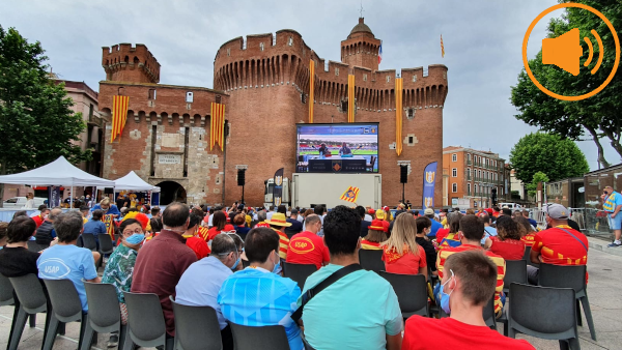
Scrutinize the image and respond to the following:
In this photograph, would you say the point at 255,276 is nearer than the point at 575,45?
Yes

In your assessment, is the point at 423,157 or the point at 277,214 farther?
the point at 423,157

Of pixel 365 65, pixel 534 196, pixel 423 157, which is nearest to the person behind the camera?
pixel 423 157

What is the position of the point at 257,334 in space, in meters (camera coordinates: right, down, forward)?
(-0.33, 0.99, 2.13)

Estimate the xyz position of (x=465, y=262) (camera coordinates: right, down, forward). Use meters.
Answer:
(0.70, 0.40, 1.55)

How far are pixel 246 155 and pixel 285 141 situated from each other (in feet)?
11.3

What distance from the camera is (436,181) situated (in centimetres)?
3064

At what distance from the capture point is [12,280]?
11.4 feet

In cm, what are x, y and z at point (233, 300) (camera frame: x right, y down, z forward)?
(-50, 82, 222)

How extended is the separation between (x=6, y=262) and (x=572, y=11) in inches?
702

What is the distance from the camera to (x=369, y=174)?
76.2ft

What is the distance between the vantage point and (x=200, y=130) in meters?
27.5

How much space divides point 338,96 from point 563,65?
1932 centimetres

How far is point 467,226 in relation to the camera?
10.6 feet

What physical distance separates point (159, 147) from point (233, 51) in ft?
32.1

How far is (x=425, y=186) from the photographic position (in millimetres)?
25688

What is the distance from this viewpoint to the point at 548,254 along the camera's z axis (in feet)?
14.0

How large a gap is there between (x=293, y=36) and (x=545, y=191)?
870 inches

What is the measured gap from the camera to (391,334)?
1824mm

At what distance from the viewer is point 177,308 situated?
8.15ft

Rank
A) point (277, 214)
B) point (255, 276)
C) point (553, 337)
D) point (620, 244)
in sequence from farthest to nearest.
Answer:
point (620, 244)
point (277, 214)
point (553, 337)
point (255, 276)

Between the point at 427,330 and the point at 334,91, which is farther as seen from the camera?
the point at 334,91

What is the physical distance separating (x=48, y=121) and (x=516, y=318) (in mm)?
25335
